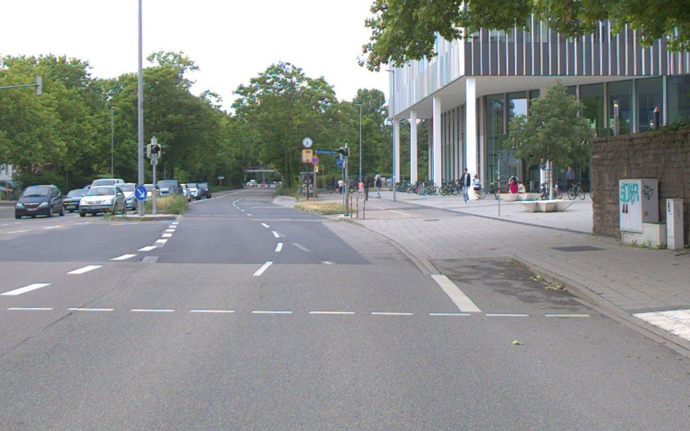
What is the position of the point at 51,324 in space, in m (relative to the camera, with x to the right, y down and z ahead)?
(-3.09, 1.09, 9.77)

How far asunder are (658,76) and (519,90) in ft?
41.7

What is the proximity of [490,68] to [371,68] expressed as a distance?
146 feet

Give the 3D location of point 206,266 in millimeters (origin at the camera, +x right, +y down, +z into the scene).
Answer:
(-2538, 881, 16824)

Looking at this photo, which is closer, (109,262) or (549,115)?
(109,262)

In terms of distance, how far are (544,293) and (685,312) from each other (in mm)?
2701

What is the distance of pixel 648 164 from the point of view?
19741 millimetres

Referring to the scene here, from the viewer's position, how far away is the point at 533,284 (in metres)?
14.2

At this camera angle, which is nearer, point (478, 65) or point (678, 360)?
point (678, 360)

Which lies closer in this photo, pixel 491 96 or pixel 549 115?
pixel 549 115

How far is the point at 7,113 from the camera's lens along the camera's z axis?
6871 cm

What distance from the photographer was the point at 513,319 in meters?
10.4

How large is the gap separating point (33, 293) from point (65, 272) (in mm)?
2819

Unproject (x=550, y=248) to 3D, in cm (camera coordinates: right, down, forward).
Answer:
(440, 67, 1949)

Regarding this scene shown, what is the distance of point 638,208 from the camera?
1921cm

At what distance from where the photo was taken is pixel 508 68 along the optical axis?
2444 inches

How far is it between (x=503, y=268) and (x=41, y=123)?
61.1m

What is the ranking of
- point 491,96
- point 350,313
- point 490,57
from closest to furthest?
point 350,313
point 490,57
point 491,96

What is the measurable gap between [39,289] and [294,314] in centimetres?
438

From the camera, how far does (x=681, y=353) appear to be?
324 inches

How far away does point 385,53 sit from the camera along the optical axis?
18.1 m

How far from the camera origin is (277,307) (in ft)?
37.3

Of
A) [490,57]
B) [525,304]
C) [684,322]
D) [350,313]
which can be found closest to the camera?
[684,322]
